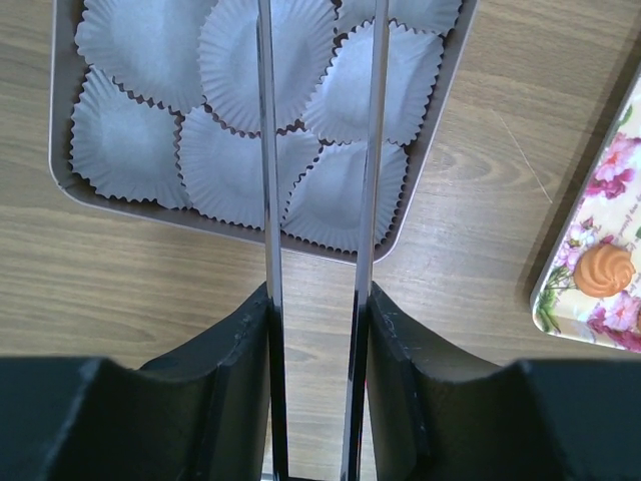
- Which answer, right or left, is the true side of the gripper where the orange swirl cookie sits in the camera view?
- right
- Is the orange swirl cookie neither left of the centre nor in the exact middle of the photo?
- yes
